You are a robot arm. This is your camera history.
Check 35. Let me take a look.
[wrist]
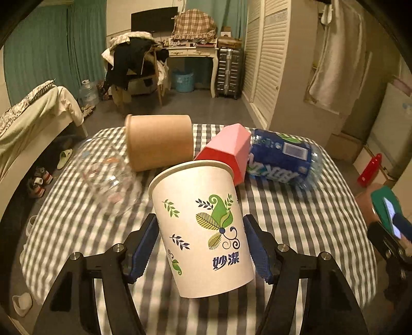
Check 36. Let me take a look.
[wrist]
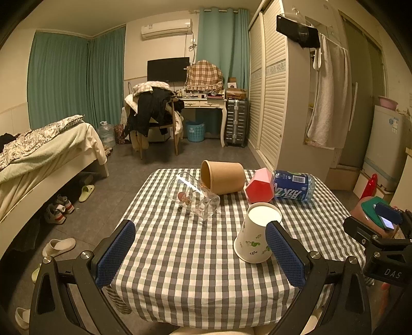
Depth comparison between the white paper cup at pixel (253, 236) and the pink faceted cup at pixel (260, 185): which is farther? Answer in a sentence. Of the white paper cup at pixel (253, 236) and the pink faceted cup at pixel (260, 185), the more distant from the viewpoint is the pink faceted cup.
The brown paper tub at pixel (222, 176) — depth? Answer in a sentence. The brown paper tub at pixel (222, 176) has a depth from the camera of 341 millimeters.
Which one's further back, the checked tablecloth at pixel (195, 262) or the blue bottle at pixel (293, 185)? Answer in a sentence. Of the checked tablecloth at pixel (195, 262) and the blue bottle at pixel (293, 185), the one with the larger depth is the blue bottle.
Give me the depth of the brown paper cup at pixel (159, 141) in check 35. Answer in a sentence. Looking through the camera, the brown paper cup at pixel (159, 141) in check 35 is about 189 millimeters away.
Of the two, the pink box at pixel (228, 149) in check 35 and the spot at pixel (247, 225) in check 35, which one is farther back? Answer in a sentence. Comparing the spot at pixel (247, 225) in check 35 and the pink box at pixel (228, 149) in check 35, the more distant object is the pink box at pixel (228, 149) in check 35.
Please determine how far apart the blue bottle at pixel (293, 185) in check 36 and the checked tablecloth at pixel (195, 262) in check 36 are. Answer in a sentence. The distance from the blue bottle at pixel (293, 185) in check 36 to the checked tablecloth at pixel (195, 262) in check 36 is 277 millimeters.
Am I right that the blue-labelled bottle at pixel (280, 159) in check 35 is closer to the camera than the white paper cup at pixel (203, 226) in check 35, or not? no
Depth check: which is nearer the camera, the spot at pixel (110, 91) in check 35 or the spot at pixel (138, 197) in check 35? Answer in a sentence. Of the two, the spot at pixel (110, 91) in check 35 and the spot at pixel (138, 197) in check 35, the one nearest the camera is the spot at pixel (138, 197) in check 35.
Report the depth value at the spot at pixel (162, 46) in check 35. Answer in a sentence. The depth of the spot at pixel (162, 46) in check 35 is 1593 millimeters.
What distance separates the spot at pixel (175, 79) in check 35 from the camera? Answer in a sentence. The estimated depth of the spot at pixel (175, 79) in check 35 from the camera is 1958 millimeters.
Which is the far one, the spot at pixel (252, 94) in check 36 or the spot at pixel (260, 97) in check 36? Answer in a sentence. Of the two, the spot at pixel (252, 94) in check 36 and the spot at pixel (260, 97) in check 36, the farther is the spot at pixel (252, 94) in check 36.
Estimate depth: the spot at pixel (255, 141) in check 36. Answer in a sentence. The spot at pixel (255, 141) in check 36 sits 2005 millimeters from the camera.
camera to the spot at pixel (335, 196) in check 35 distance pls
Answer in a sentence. Seen from the camera, the spot at pixel (335, 196) in check 35 lies at a depth of 198 millimeters.
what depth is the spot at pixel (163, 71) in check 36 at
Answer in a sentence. Measured from the camera, the spot at pixel (163, 71) in check 36 is 2166 millimeters away.
